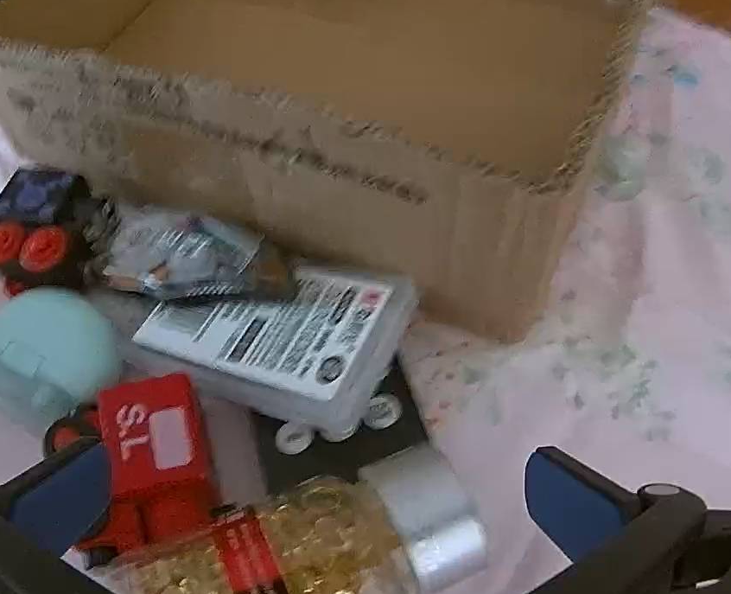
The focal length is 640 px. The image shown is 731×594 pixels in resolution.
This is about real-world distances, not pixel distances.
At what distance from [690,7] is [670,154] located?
158mm

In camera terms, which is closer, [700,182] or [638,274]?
[638,274]

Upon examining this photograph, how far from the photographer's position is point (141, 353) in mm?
204

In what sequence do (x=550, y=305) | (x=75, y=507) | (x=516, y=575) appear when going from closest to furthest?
(x=75, y=507), (x=516, y=575), (x=550, y=305)

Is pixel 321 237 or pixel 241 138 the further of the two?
pixel 321 237

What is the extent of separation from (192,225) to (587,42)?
0.695 feet

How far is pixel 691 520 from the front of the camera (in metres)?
0.079

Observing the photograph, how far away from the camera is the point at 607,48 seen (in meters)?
0.288

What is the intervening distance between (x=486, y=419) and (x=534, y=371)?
25mm

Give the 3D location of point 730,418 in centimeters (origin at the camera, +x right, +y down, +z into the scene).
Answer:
(12.9, 4.2, 19.8)

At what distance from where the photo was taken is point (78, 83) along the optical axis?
0.665 feet

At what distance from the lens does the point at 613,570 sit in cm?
6.8

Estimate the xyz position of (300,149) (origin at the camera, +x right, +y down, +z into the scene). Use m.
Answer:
(-0.018, -0.042, 0.179)

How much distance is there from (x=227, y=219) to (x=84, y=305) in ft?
0.198

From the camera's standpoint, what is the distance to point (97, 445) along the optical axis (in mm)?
116

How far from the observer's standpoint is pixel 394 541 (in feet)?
0.478

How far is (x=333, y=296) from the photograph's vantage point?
202 millimetres

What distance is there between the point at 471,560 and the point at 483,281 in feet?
0.261

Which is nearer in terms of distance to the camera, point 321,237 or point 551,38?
point 321,237

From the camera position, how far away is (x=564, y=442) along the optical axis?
19.7 centimetres

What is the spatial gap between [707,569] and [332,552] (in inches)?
3.45

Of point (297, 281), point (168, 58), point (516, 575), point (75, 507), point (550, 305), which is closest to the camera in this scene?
point (75, 507)

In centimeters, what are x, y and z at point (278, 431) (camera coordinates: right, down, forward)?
(-2.7, 4.1, 19.5)
